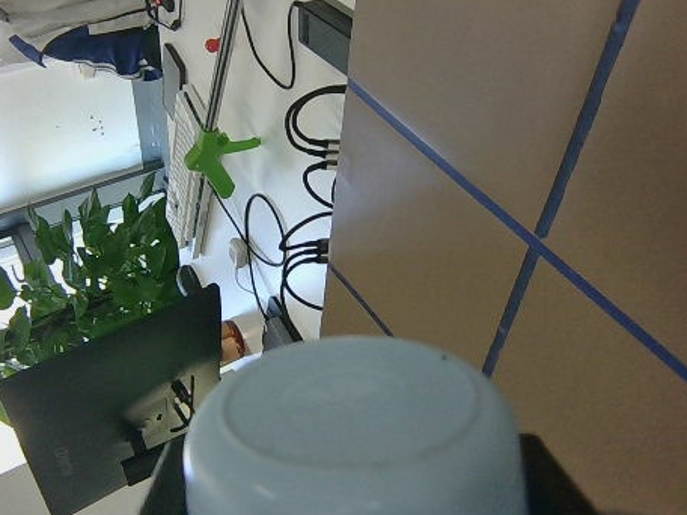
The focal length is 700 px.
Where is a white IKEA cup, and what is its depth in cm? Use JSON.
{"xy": [348, 455], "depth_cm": 11.2}
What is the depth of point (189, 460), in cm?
12.2
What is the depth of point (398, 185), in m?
0.627
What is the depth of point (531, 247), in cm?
50.5
